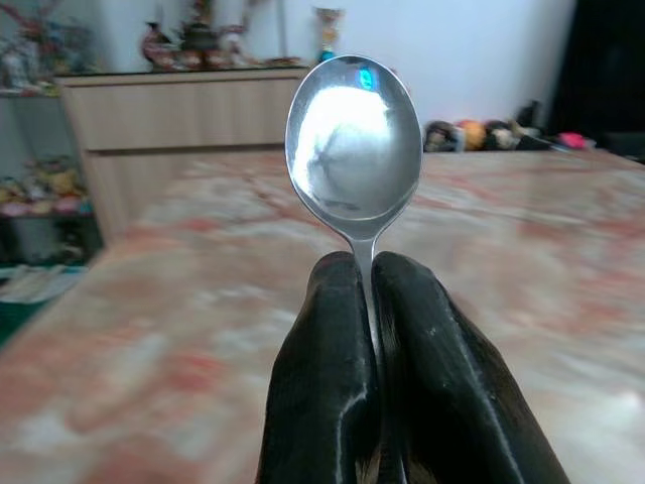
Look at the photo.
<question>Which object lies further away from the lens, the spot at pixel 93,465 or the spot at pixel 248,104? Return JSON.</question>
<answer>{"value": "spot at pixel 248,104"}</answer>
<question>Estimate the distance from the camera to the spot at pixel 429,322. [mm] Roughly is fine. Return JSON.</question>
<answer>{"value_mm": 67}</answer>
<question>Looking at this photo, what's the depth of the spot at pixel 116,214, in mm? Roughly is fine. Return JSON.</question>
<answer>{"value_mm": 1092}</answer>
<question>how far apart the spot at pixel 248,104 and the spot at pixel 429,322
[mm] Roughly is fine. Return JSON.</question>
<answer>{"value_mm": 979}</answer>
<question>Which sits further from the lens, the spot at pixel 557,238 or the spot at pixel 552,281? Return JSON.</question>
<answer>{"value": "spot at pixel 557,238"}</answer>
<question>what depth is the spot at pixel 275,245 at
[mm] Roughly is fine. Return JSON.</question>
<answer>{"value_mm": 486}</answer>
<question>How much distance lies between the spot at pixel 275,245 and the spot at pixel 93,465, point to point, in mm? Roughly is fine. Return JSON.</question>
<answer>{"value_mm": 292}</answer>
